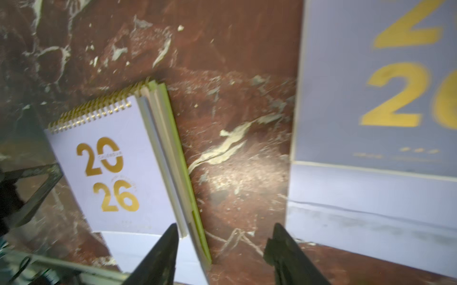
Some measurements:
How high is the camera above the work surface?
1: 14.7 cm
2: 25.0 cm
1
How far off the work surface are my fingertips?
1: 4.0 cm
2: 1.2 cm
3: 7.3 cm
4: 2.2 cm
3
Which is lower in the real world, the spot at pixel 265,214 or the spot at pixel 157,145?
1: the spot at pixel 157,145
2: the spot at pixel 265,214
2
